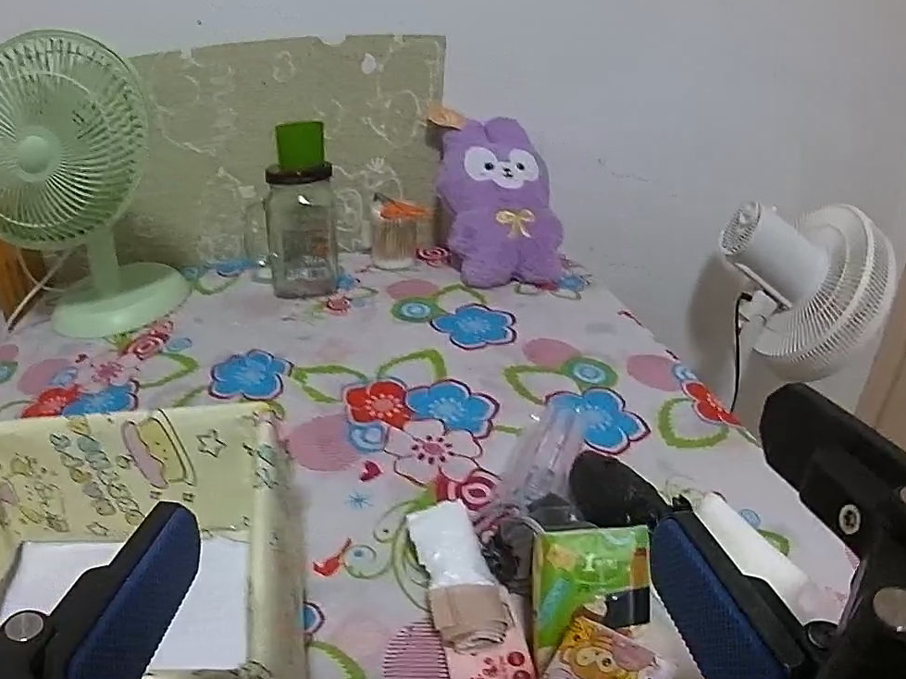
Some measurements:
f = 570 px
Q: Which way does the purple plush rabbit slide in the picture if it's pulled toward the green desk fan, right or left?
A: left
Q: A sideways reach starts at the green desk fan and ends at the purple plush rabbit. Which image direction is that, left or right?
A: right
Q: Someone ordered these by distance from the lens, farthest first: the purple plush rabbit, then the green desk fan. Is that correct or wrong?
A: correct
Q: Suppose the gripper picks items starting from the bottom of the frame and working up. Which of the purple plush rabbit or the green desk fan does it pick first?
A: the purple plush rabbit
